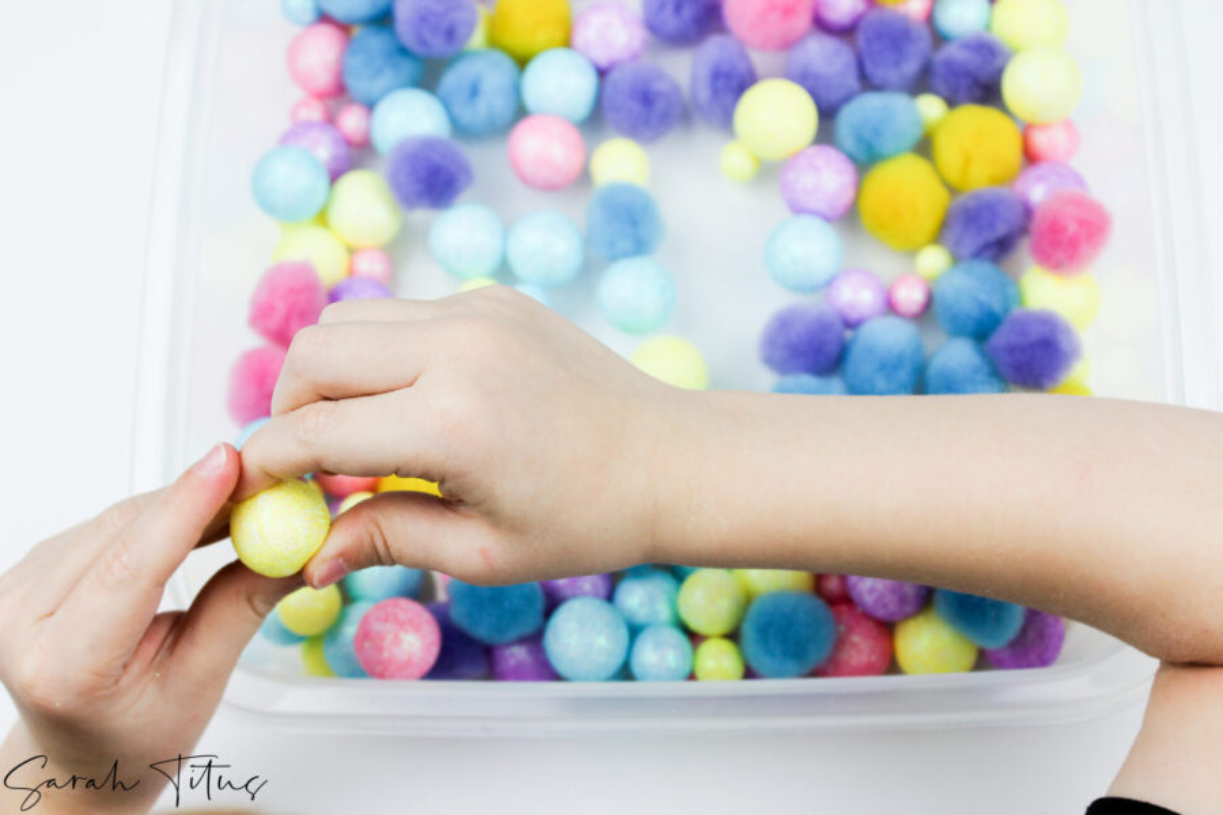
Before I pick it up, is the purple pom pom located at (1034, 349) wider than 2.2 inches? No.
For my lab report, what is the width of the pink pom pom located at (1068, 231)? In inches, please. 0.9
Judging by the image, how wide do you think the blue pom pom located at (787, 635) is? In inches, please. 1.0
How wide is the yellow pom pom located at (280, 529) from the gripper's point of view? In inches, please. 0.9
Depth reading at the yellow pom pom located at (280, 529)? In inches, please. 13.1
